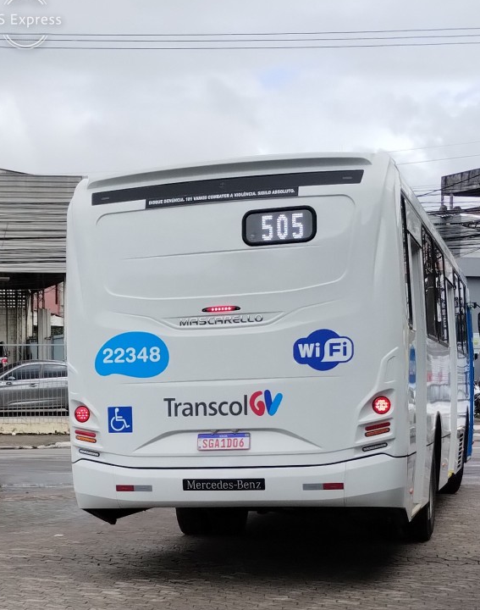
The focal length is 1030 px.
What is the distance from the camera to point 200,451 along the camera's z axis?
7723 mm

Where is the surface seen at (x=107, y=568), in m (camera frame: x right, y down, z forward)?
(-1.09, 2.18, 8.48)

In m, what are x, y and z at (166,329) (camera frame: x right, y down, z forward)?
(-0.56, 0.19, 7.88)

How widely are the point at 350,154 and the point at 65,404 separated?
65.2ft

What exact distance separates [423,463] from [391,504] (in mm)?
1418

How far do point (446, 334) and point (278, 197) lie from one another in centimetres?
431

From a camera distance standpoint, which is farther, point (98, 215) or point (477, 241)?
point (477, 241)

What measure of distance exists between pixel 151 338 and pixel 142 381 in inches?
13.3

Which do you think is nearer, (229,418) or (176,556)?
(229,418)

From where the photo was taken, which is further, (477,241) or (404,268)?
(477,241)

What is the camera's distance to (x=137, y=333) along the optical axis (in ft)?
26.0

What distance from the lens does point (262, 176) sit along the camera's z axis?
7.95m

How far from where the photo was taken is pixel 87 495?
795 cm

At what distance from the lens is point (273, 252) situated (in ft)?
25.3

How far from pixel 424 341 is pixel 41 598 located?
13.0ft

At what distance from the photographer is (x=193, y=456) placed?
773 centimetres

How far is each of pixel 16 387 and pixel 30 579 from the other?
1851 centimetres

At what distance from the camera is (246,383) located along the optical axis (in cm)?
770

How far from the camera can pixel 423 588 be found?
24.5 feet

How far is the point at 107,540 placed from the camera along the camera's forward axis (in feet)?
33.3

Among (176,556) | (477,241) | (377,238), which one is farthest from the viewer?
(477,241)

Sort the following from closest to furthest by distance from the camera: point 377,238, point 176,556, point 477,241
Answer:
point 377,238 < point 176,556 < point 477,241

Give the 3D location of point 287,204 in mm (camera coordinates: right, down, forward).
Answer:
(359, -760, 7805)
